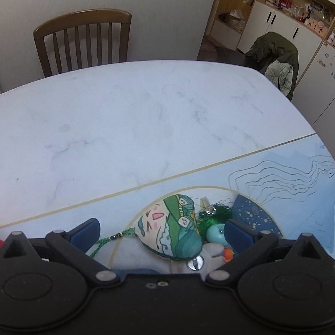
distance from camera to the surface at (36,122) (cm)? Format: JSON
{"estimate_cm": 25.4}
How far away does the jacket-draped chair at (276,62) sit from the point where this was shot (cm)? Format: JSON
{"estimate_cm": 97.6}
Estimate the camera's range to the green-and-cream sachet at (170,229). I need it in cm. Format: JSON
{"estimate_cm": 16.2}
